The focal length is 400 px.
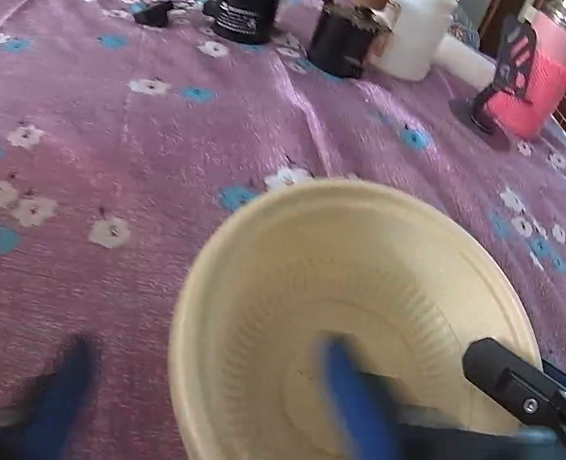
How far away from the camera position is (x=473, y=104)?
39.0 centimetres

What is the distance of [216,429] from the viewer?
0.09 meters

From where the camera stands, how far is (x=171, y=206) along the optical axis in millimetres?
186

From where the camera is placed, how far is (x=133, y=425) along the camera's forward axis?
0.12 metres

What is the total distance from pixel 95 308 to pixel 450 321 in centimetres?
15.2

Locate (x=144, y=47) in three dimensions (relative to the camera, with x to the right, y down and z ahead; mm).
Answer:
(-106, -149, 280)

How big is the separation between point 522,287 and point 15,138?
33.5 centimetres

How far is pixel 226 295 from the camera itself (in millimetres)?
124

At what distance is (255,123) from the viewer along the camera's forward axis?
24.5 centimetres

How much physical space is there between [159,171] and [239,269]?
9.5 cm

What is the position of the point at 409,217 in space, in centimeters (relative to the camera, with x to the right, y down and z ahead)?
(5.4, -0.5, 16.3)

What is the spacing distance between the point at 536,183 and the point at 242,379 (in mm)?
363

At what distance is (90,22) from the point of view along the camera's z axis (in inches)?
11.48

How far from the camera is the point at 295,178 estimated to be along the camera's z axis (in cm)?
22.3

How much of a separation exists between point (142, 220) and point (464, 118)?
34.3cm

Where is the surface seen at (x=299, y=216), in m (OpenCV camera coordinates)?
(0.006, -0.005, 0.149)

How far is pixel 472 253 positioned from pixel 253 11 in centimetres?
27.1

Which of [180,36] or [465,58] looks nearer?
[180,36]

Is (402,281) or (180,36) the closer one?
(402,281)

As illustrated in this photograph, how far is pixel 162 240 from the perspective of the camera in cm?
17.2

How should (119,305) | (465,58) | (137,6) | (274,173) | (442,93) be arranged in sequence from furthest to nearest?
(465,58) → (442,93) → (137,6) → (274,173) → (119,305)

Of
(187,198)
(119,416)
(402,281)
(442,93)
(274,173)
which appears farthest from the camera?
(442,93)

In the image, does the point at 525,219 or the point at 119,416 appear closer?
the point at 119,416
